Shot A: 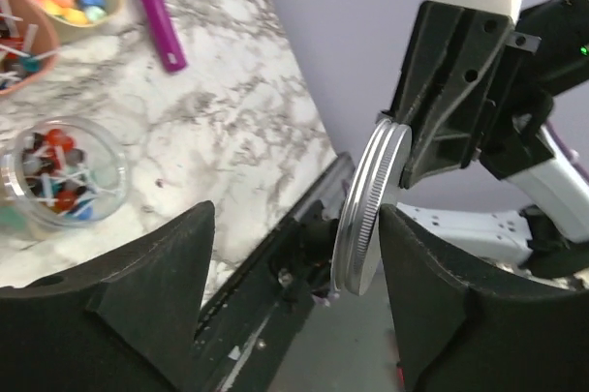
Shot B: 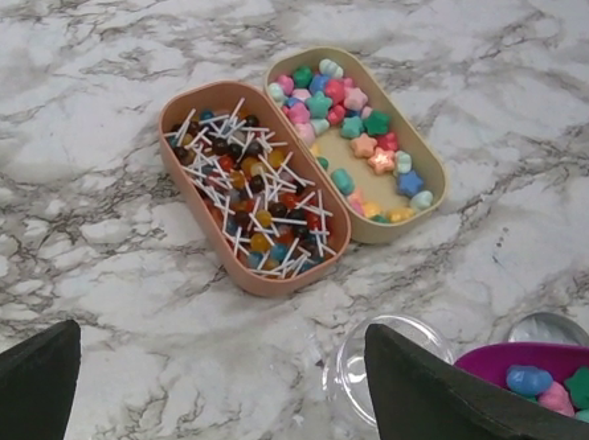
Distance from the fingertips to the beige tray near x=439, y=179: 35.9 cm.
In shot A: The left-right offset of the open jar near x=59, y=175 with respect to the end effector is 18.3 cm to the left.
